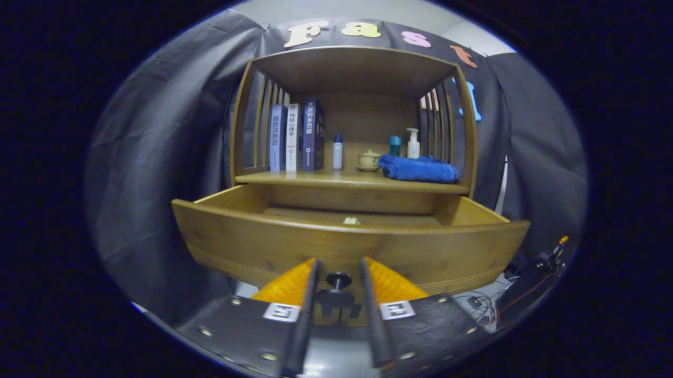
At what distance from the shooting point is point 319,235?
14.3 cm

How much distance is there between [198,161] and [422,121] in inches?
37.55

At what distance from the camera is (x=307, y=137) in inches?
19.25

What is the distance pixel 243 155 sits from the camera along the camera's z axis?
1.204 feet

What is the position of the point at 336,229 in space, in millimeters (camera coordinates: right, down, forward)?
(-3, 32, 141)

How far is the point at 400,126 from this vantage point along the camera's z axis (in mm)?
613

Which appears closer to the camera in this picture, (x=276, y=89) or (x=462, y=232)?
(x=462, y=232)

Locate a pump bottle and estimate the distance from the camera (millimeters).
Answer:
(414,142), 548 millimeters

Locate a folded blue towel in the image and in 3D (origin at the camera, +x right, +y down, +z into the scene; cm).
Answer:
[419, 168], at (17.7, -7.0, 35.4)

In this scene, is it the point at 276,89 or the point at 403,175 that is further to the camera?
the point at 276,89

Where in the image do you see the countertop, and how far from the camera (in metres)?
(326, 181), 0.336 metres

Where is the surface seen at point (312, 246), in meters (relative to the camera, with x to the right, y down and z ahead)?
(-0.024, 0.051, 0.146)

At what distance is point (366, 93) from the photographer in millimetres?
586

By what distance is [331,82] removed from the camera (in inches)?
19.38

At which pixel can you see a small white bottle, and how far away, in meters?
(337,152), 0.559 meters

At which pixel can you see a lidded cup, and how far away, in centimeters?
[369,160], 54.6 centimeters

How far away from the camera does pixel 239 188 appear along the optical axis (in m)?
0.329

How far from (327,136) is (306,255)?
59.5 centimetres

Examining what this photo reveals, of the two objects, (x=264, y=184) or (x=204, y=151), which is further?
(x=204, y=151)

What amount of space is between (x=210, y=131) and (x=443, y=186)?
2.934ft

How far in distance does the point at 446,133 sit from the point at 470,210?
0.287 metres

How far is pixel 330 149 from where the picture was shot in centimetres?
65.3
